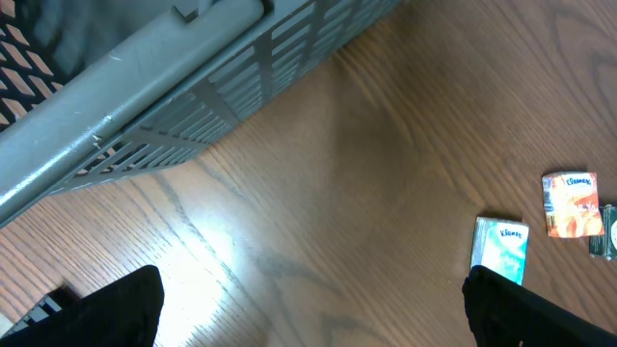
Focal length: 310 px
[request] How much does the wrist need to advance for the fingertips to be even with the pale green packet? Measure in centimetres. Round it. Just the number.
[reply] 21
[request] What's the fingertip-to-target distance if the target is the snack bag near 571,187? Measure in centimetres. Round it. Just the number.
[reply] 40
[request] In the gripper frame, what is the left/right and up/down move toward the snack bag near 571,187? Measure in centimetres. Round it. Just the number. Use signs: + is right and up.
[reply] 30, -10
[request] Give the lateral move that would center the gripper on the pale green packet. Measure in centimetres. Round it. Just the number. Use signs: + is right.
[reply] 21
